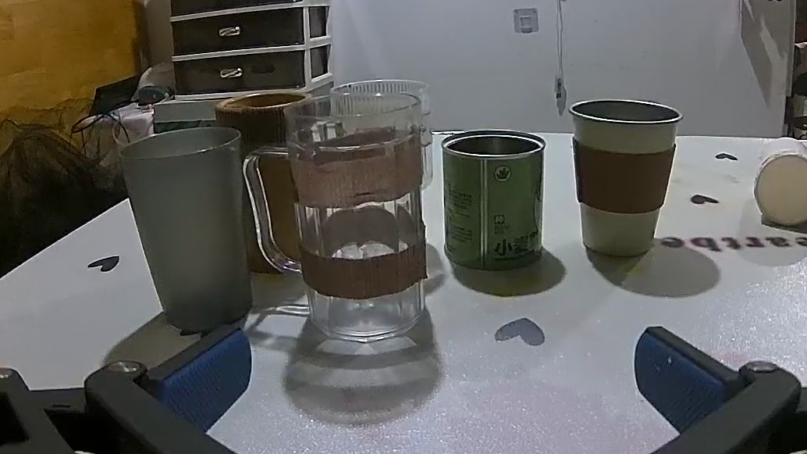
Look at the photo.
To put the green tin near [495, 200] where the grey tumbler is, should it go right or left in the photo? left
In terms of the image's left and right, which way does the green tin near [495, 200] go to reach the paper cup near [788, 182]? right
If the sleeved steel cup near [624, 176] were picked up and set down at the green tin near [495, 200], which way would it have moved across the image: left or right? left
